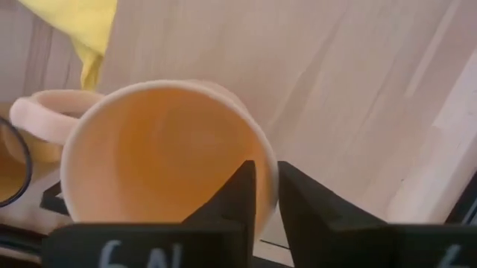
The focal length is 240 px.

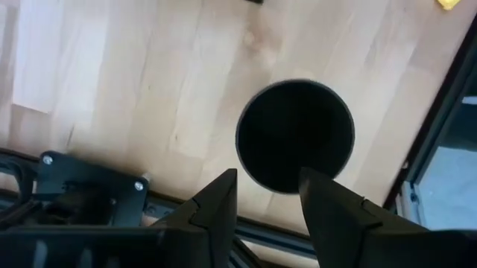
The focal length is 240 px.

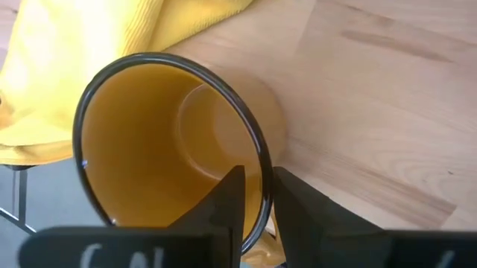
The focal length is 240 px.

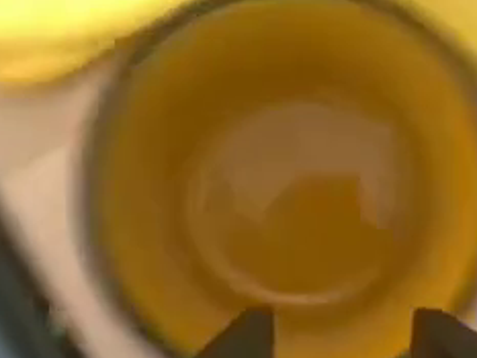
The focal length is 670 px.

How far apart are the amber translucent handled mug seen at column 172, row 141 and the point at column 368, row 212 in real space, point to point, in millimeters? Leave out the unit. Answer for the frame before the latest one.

157

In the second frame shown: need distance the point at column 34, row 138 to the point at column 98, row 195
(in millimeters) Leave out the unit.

114

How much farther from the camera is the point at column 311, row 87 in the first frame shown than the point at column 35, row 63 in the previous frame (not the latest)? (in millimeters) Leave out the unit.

73

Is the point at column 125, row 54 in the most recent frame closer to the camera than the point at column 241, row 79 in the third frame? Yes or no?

No

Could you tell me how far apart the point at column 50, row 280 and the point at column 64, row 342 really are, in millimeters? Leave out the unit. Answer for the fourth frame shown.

26

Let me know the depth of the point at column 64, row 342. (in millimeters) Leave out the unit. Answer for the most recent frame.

276

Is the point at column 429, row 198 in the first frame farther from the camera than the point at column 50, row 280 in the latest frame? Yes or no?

Yes

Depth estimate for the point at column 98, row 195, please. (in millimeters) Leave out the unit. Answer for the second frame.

268

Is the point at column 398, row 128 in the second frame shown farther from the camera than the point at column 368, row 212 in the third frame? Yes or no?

Yes

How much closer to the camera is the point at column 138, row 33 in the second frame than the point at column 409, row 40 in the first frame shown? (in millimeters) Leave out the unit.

51

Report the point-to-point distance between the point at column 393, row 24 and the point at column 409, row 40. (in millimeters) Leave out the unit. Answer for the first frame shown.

31

